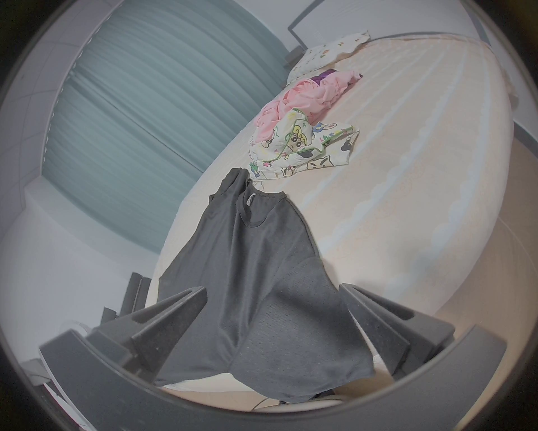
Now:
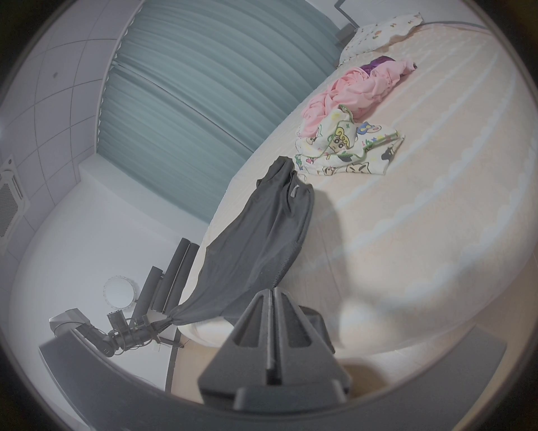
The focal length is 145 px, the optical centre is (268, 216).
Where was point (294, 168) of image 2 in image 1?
[249, 177]
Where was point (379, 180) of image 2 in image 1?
[343, 170]
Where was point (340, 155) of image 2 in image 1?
[299, 152]
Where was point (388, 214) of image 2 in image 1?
[363, 197]
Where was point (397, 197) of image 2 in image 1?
[367, 180]
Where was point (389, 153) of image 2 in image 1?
[348, 145]
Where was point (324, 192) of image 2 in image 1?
[286, 194]
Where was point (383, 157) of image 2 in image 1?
[343, 149]
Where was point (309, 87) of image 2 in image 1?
[257, 107]
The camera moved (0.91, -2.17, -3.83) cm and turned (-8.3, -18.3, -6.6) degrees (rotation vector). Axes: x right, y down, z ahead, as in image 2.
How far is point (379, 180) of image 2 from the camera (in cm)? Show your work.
Same point in image 1: (343, 170)
Lens distortion: too large to triangulate
Depth ≈ 16.9 cm
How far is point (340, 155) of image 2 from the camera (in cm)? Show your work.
Same point in image 1: (299, 152)
Lens distortion: too large to triangulate
Depth ≈ 21.2 cm
